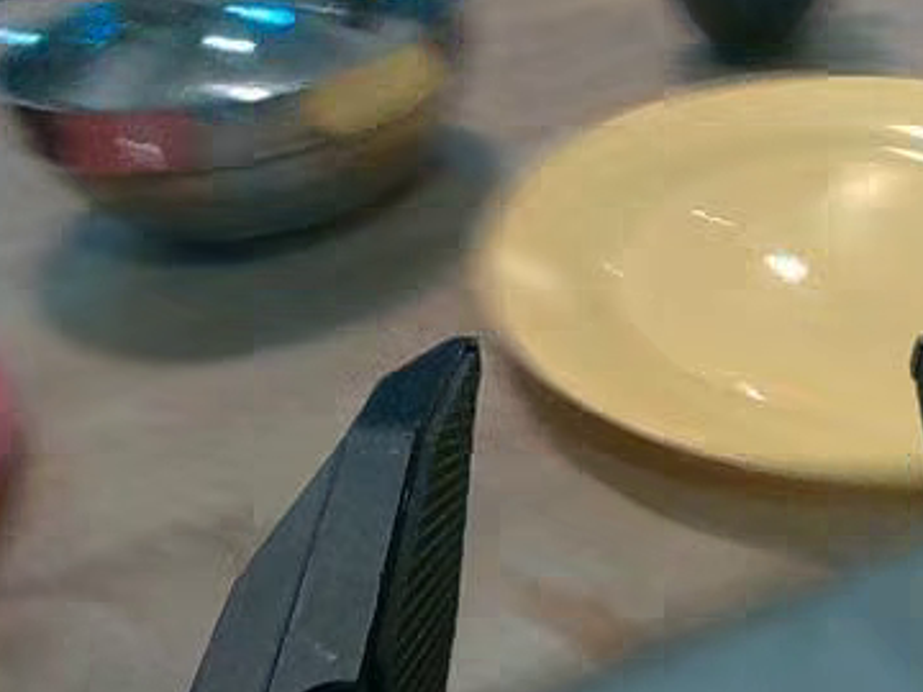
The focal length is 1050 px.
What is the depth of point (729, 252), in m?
0.313
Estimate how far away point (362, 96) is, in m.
0.346
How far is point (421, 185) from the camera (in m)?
0.395
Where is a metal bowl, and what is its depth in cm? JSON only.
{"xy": [134, 83], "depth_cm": 40.5}
